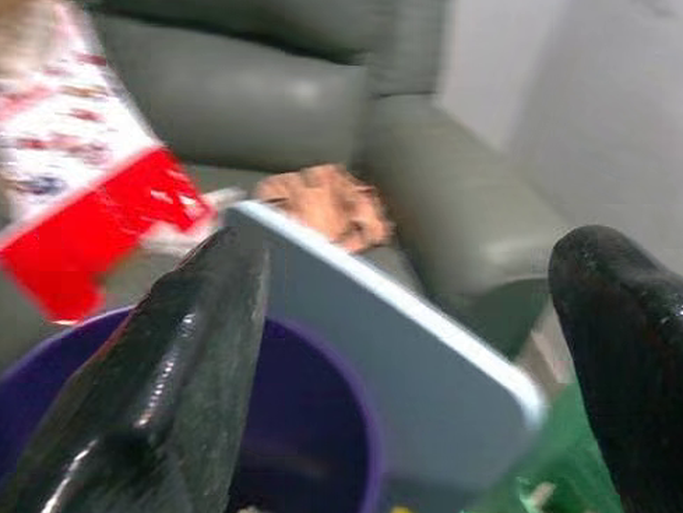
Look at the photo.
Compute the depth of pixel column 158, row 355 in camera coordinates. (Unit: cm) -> Roughly 6.3 centimetres
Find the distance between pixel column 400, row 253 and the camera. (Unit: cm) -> Roughly 91.5 centimetres
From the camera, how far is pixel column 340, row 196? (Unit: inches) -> Roughly 39.4 inches
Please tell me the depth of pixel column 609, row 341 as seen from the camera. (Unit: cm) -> Roughly 7.8 centimetres
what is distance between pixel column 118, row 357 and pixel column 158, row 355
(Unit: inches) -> Roughly 0.2 inches
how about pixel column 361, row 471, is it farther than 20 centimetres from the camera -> Yes
